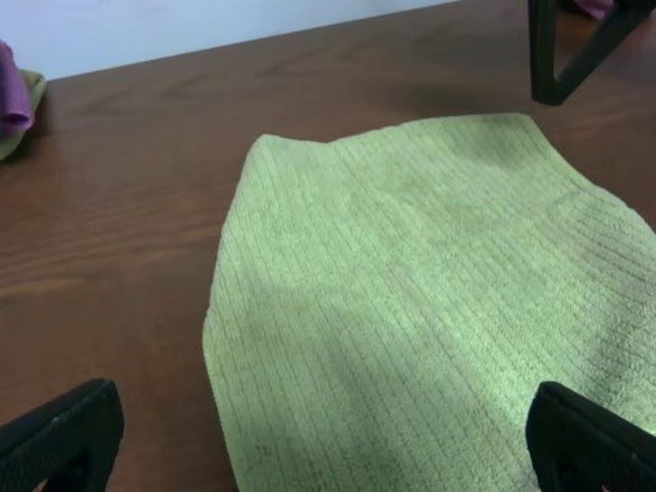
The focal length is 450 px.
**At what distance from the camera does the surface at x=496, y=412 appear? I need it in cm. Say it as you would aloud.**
Twenty-two centimetres.

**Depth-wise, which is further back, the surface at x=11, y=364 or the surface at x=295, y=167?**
The surface at x=295, y=167.

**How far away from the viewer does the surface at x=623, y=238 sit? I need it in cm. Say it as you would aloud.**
Twenty-nine centimetres.

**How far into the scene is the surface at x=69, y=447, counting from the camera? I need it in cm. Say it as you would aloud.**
Eight centimetres.

